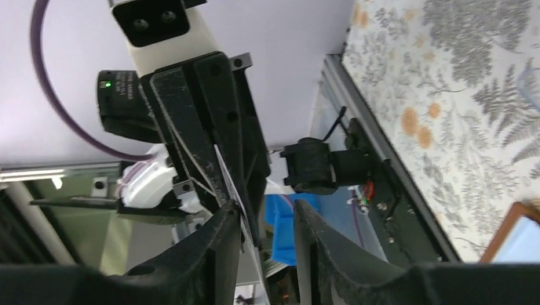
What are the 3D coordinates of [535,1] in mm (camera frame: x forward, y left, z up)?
(281, -220, 126)

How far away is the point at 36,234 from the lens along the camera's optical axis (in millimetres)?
3252

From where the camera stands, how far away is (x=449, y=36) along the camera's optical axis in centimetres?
38.4

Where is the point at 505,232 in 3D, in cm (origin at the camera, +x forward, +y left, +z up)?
(31.4, -22.1, -7.5)

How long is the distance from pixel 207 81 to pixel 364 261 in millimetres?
169

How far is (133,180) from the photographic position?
0.48m

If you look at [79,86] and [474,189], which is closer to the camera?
[474,189]

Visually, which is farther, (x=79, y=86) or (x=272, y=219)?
(x=272, y=219)

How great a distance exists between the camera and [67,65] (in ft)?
2.21

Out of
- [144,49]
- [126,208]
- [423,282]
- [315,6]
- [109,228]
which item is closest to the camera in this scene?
[423,282]

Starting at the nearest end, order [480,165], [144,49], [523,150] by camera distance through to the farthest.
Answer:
[144,49]
[523,150]
[480,165]

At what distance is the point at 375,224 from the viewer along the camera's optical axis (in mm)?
577

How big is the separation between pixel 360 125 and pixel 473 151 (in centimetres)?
25.7

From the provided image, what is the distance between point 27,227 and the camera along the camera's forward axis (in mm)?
3138

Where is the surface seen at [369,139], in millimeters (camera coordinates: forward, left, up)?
(576, -168, 21)

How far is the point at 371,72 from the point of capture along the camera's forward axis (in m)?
0.57

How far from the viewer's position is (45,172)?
849 millimetres

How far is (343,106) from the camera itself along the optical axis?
67.3 centimetres

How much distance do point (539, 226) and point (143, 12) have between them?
34.3 centimetres

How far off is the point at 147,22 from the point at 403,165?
16.15 inches

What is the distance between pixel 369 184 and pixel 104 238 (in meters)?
3.81

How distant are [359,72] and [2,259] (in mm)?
3102

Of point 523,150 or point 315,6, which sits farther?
point 315,6
